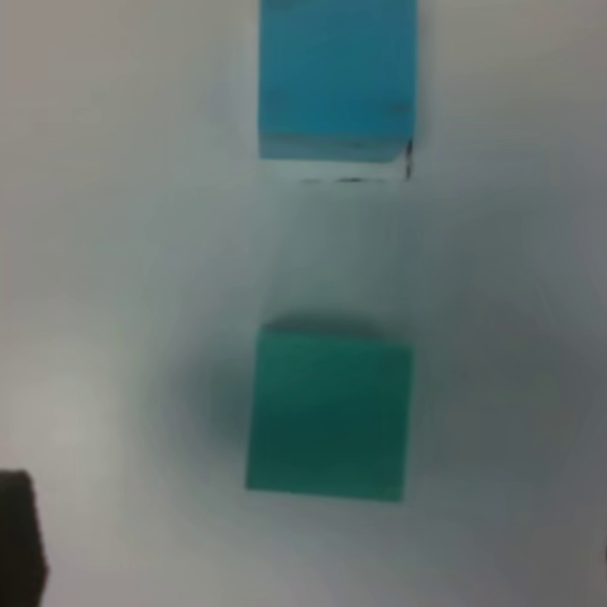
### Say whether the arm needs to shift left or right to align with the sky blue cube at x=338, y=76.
right

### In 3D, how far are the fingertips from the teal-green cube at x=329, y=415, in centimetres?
7.5 centimetres

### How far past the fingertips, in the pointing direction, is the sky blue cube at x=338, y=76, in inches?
4.1 inches

